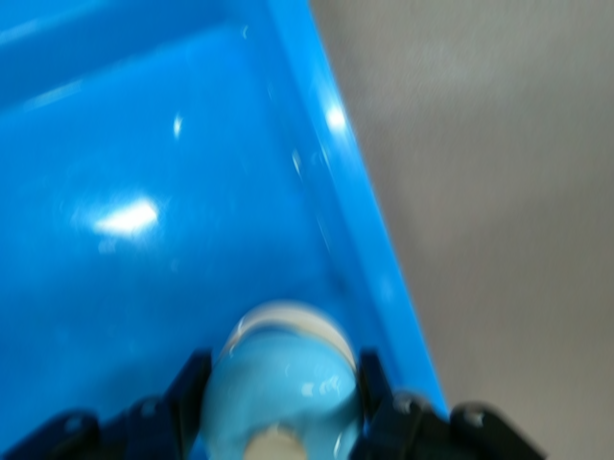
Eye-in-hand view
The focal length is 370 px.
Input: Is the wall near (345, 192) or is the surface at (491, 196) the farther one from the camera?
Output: The surface at (491, 196) is deeper.
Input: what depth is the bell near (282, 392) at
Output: Roughly 12 centimetres.
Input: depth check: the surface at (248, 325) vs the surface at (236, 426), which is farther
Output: The surface at (248, 325) is deeper.
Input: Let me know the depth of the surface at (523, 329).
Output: It's roughly 19 centimetres from the lens.
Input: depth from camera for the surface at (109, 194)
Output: It's 18 centimetres away.
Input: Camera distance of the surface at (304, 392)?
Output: Looks like 12 centimetres.
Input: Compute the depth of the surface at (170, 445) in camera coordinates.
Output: Roughly 9 centimetres from the viewpoint.
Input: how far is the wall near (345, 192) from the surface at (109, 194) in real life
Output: Close to 11 centimetres.
